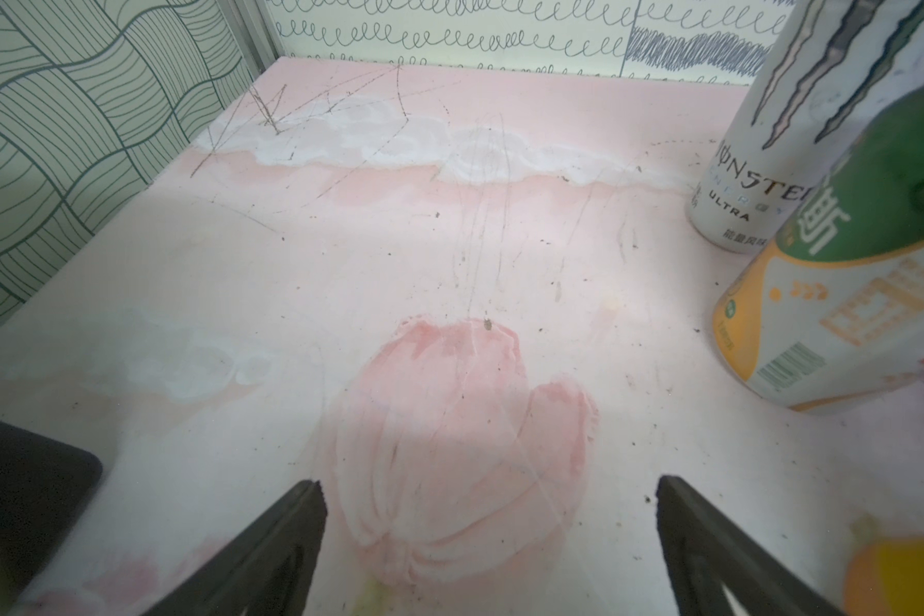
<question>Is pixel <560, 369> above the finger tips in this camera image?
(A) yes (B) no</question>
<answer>(A) yes</answer>
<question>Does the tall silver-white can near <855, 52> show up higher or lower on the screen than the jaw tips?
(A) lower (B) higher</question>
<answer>(B) higher</answer>
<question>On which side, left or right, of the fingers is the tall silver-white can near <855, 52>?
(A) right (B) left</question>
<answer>(A) right</answer>
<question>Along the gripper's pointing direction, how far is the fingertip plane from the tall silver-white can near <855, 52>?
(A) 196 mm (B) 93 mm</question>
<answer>(B) 93 mm</answer>
